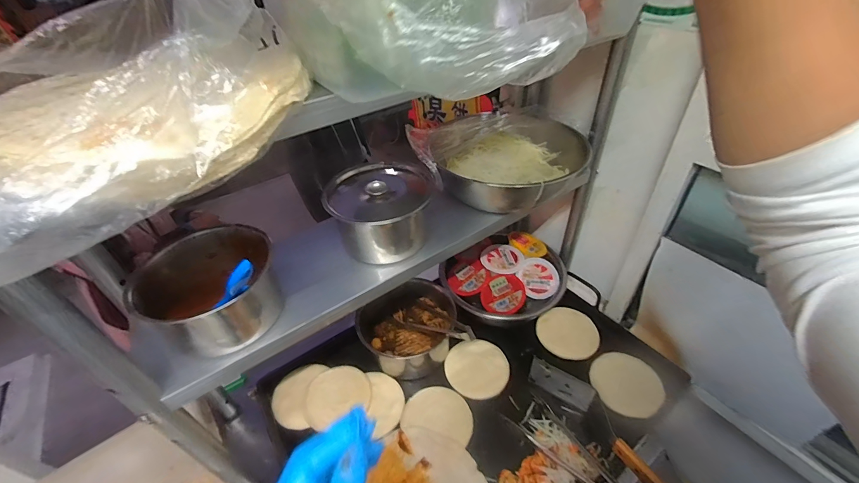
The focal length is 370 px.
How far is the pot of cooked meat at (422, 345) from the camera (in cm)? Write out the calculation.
Endpoints: (366, 348), (452, 297)
True size ≈ 20.5 cm
Apparent size = √((452 − 366)² + (348 − 297)²) = 100 px
Depth = focal length × true size / apparent size = 370 × 20.5 / 100 = 75.8 cm
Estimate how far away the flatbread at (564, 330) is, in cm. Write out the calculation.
Endpoints: (536, 334), (599, 334)
True size ≈ 13.6 cm
Apparent size = 599 − 536 = 63 px
Depth = focal length × true size / apparent size = 370 × 13.6 / 63 = 79.9 cm
